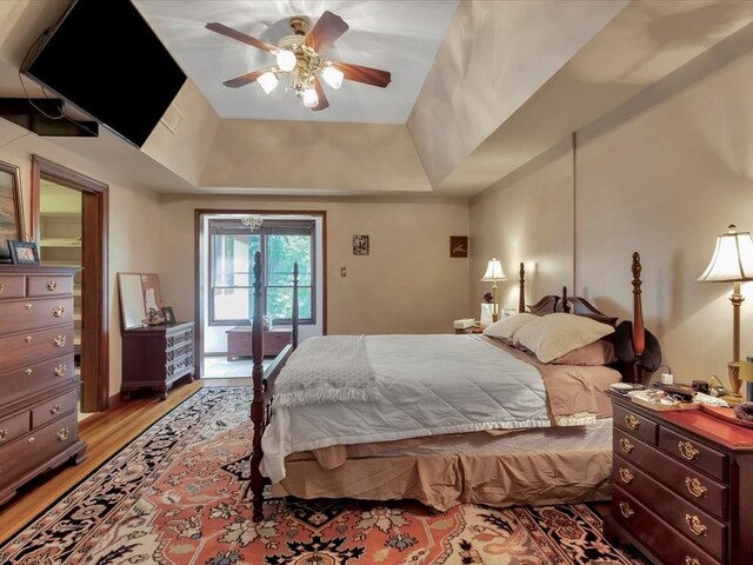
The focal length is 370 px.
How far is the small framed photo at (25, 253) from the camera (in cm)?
243.7
